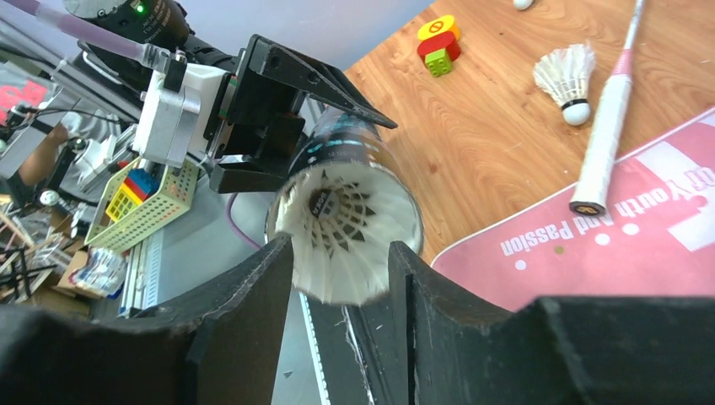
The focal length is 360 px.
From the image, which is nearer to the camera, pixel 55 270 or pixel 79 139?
pixel 79 139

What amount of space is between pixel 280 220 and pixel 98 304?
3.291 m

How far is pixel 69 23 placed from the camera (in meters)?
0.173

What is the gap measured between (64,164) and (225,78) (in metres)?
1.278

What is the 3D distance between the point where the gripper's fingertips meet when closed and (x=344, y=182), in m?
0.026

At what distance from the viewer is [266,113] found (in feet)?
0.906

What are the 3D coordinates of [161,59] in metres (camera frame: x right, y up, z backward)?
(-0.103, 0.076, -0.193)

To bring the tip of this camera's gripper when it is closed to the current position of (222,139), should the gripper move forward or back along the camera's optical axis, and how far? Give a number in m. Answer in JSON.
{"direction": "forward", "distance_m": 0.109}

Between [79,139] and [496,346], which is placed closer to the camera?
[496,346]

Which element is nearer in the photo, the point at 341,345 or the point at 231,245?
the point at 341,345

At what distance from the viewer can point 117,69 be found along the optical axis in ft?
0.988

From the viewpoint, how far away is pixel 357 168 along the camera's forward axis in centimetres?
14.3

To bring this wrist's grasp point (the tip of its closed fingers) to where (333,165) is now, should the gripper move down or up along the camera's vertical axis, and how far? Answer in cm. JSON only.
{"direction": "up", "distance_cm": 3.2}

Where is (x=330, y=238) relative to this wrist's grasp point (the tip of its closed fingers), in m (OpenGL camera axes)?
(-0.004, 0.001, -0.015)

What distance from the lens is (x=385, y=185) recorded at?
0.146m

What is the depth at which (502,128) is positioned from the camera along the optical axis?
47.0 cm

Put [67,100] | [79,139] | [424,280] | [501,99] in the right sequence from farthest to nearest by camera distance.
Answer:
1. [79,139]
2. [67,100]
3. [501,99]
4. [424,280]

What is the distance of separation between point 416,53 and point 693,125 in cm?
41.2

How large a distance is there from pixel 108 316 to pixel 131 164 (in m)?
2.194

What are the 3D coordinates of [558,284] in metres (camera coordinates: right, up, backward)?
(0.193, -0.079, -0.339)

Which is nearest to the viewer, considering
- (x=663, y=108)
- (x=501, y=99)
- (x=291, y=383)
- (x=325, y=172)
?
(x=325, y=172)

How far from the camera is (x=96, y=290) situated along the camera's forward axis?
255.3 centimetres

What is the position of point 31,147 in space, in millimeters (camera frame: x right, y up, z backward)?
(-589, 97, -655)

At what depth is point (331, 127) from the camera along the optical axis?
0.220 metres

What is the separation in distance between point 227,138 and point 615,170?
1.207 feet

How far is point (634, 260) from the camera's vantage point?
1.039 feet

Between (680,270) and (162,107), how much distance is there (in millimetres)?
401
